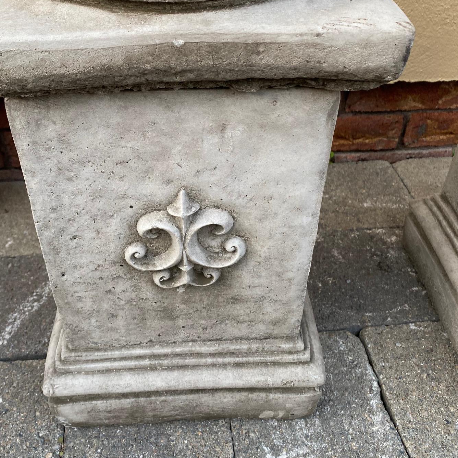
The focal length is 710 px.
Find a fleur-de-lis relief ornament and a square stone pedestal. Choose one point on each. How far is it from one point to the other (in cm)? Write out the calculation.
Fleur-de-lis relief ornament: pixel (186, 244), depth ≈ 57.1 cm
Square stone pedestal: pixel (182, 183), depth ≈ 54.8 cm
Offset across the image ≈ 4.9 cm
Depth offset = 57.1 − 54.8 = 2.3 cm
Total distance = √(offset across the image² + depth offset²) = √(4.9² + 2.3²) = 5.4 cm
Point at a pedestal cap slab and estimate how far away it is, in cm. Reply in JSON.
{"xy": [191, 40], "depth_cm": 46.7}
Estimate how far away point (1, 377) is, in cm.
71.4
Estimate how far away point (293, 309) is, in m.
0.629
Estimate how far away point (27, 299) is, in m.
0.803
